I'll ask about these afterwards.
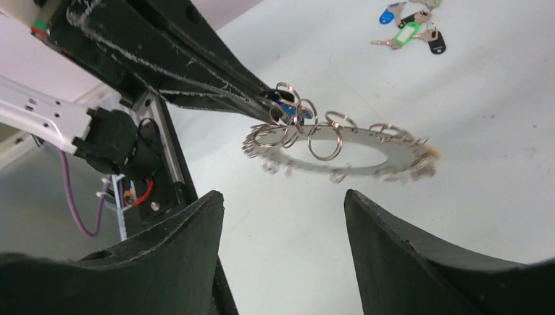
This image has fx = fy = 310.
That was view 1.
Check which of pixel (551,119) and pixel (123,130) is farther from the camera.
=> pixel (123,130)
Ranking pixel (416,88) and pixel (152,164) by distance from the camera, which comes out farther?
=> pixel (152,164)
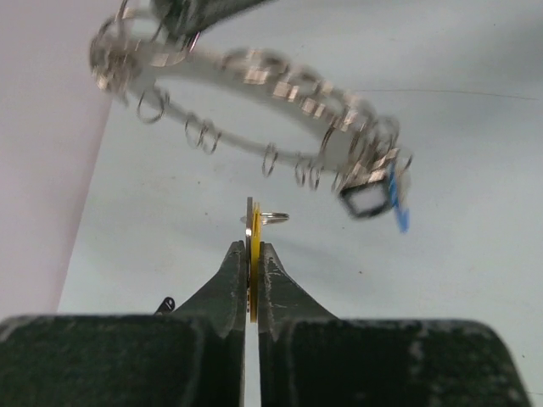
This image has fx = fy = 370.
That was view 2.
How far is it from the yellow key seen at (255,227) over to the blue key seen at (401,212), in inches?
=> 10.9 inches
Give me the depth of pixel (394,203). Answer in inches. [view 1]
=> 15.9 inches
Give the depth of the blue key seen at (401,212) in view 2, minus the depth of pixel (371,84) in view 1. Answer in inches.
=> -4.6 inches
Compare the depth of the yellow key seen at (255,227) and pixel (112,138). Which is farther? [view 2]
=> pixel (112,138)
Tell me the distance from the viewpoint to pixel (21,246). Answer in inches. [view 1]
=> 24.2 inches
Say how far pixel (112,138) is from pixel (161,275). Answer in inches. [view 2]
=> 10.4 inches
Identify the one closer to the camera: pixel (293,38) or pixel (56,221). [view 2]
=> pixel (293,38)
